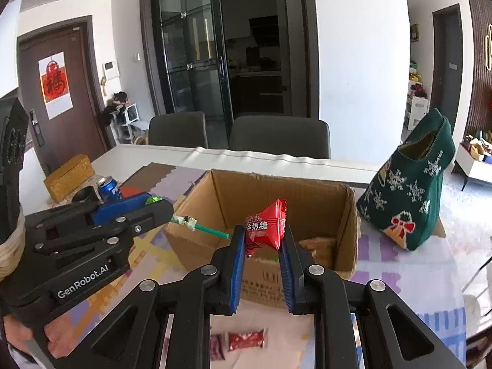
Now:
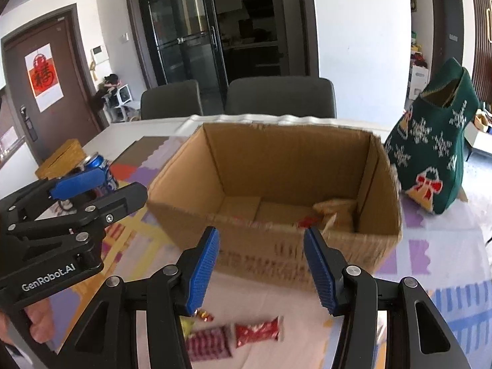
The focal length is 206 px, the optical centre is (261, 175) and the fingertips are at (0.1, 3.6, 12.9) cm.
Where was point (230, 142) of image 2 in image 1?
[233, 186]
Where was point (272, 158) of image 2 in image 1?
[267, 202]
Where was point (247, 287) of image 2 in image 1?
[240, 304]
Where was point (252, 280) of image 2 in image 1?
[244, 299]
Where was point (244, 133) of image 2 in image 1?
[245, 181]
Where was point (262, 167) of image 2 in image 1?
[258, 209]
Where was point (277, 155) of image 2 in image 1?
[271, 200]
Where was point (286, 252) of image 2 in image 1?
[271, 277]
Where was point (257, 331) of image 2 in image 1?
[246, 338]
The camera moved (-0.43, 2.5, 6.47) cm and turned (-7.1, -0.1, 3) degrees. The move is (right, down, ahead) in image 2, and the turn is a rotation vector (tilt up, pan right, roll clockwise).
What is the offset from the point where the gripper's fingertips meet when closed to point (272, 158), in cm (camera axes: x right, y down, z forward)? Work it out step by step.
In image 1: (267, 202)
Lens distortion: small
With the camera's turn undone = (267, 202) rotated by (7.1, 0.1, -3) degrees = (268, 176)
Disparity in y = 176 − 158 = 18 px
Pixels from centre = 176 − 175 = 1 px
Depth = (focal length × move down − pixels from centre × move ahead) / disparity = (206 × 2.5 − 1 × 6.47) / 18 = (515 − 6.47) / 18 = 508.53 / 18 = 28.3 cm
Right of the camera = (x − centre x) × depth / focal length = (272 − 261) × 28.3 / 206 = 1.5 cm
Down from the camera = (y − centre y) × depth / focal length = (158 − 175) × 28.3 / 206 = -2.3 cm
Offset = (right, down, depth) − fingertips = (1.5, -2.3, 28.3) − (0.1, 3.6, 12.9) = (1.4, -5.9, 15.4) cm
Would closing now pinch that exact spot? no
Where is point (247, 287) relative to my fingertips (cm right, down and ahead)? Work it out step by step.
In image 1: (240, 304)
Lens distortion: too large to triangulate
Depth ≈ 24.4 cm
Right of the camera ≈ -1.9 cm
Down from the camera ≈ 14.9 cm
Offset = (right, down, depth) − fingertips = (-1.9, 14.9, 24.4) − (0.1, 3.6, 12.9) = (-2.0, 11.3, 11.5) cm
Would closing now pinch that exact spot? no
